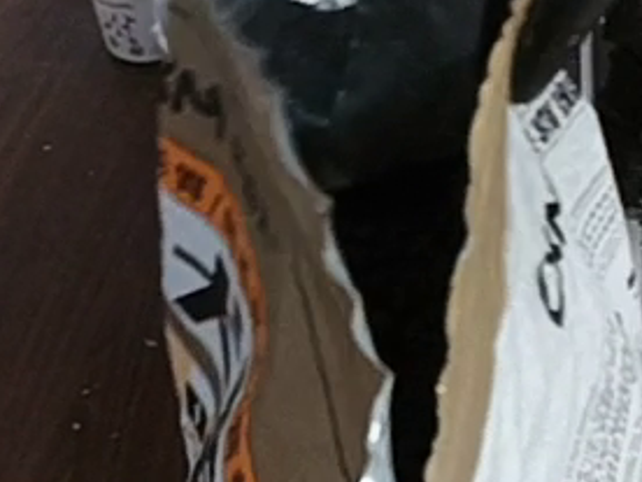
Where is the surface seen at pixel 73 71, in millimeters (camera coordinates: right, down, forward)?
(-206, -138, 617)

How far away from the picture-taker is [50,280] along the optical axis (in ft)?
1.62

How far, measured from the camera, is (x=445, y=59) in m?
0.23

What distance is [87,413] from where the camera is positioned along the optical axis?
1.427 ft

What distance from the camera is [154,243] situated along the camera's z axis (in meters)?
0.50

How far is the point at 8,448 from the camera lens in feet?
1.39

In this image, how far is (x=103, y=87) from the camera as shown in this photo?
1.973 feet

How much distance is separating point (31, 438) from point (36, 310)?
0.288 feet

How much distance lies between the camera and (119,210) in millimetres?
523

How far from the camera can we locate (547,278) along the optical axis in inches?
6.06

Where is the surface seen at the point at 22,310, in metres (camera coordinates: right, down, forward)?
(-0.193, 0.044, 0.480)

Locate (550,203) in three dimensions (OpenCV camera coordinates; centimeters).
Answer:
(5.0, -0.8, 16.6)

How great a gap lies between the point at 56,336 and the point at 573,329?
377 mm

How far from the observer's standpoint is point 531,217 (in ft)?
0.51
